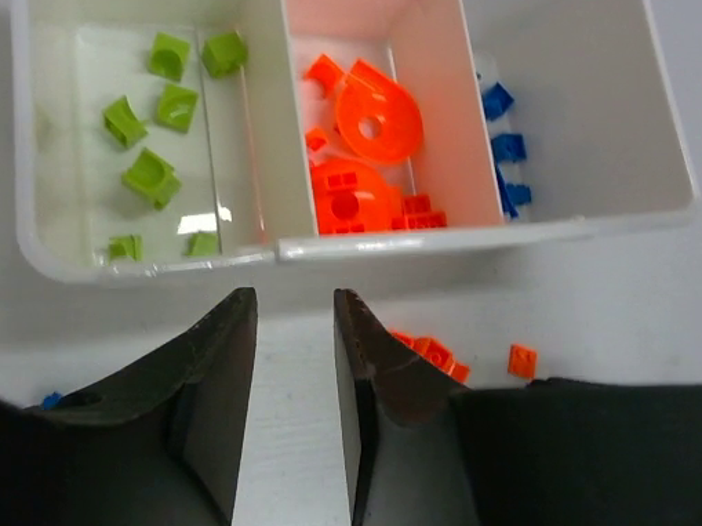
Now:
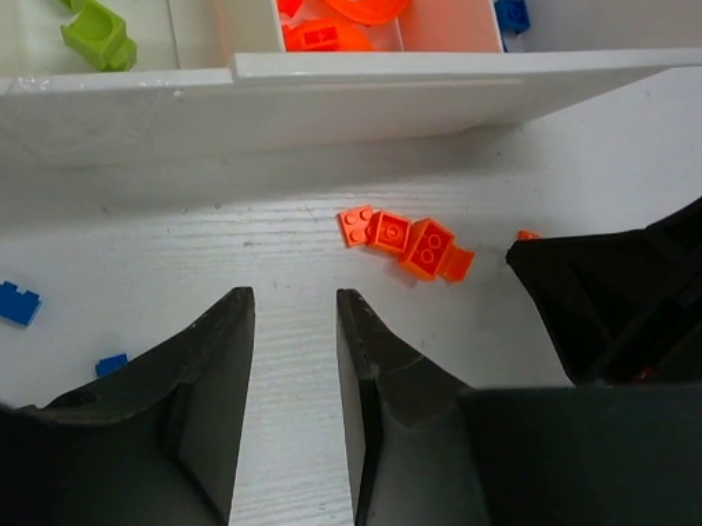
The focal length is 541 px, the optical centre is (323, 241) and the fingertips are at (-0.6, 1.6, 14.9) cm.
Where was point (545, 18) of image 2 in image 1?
[539, 154]
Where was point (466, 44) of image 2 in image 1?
[469, 194]
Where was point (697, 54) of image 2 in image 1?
[667, 217]
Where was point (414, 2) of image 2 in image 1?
[424, 142]
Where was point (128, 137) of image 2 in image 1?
[176, 281]
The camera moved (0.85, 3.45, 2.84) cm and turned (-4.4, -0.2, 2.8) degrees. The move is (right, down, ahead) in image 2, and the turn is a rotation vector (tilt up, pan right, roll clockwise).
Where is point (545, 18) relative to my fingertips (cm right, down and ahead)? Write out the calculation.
In image 1: (539, 154)
Lens distortion: small
Without the rotation = (539, 154) rotated by (4.4, 0.2, -2.8) degrees = (539, 100)
Disparity in y = 100 - 18 = 82 px
Pixels from centre = 100 - 241 = -141 px
Depth = (focal length * move down - pixels from centre * move ahead) / disparity = (541 * 3.45 - (-141) * 2.84) / 82 = (1866.45 - (-400.44)) / 82 = 2266.89 / 82 = 27.6 cm
Right of the camera: about 11.5 cm
Down from the camera: about -11.5 cm
From the fingertips = (right, down, depth) - fingertips = (11.5, -11.5, 27.6) - (-0.6, 1.6, 14.9) = (12.1, -13.1, 12.7) cm
Would the fingertips close on that exact spot? no
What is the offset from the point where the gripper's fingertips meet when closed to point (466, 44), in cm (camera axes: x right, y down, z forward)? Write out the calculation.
In image 1: (469, 194)
Lens distortion: small
Without the rotation = (469, 194) rotated by (4.4, 0.2, -2.8) degrees = (469, 144)
Disparity in y = 144 - 44 = 100 px
Pixels from centre = 144 - 241 = -97 px
Depth = (focal length * move down - pixels from centre * move ahead) / disparity = (541 * 3.45 - (-97) * 2.84) / 100 = (1866.45 - (-275.48)) / 100 = 2141.93 / 100 = 21.4 cm
Right of the camera = (x - centre x) * depth / focal length = (466 - 323) * 21.4 / 541 = 5.7 cm
Down from the camera = (y - centre y) * depth / focal length = (44 - 241) * 21.4 / 541 = -7.8 cm
From the fingertips = (right, down, depth) - fingertips = (5.7, -7.8, 21.4) - (-0.6, 1.6, 14.9) = (6.3, -9.4, 6.5) cm
Would the fingertips close on that exact spot? no
